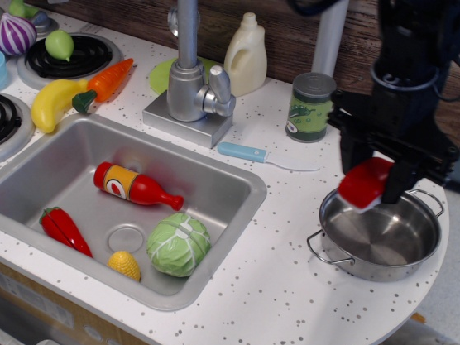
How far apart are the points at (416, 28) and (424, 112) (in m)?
0.07
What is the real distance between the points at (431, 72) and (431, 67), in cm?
1.0
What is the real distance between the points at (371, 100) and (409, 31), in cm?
5.9
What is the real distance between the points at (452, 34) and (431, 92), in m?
0.06
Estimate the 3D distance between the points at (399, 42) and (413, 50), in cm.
1.0
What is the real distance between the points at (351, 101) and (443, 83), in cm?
6.3
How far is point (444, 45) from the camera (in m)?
0.29
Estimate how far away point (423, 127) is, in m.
0.35
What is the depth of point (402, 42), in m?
0.30
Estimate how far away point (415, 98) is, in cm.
32.2
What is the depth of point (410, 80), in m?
0.31
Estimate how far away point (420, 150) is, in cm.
33.8
